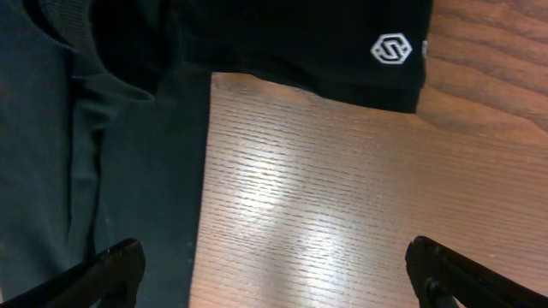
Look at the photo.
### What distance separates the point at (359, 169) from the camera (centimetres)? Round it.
around 18 cm

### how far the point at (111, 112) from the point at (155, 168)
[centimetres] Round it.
around 4 cm

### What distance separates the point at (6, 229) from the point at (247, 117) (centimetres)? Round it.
around 19 cm

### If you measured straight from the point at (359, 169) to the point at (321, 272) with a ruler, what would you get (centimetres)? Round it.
around 9 cm

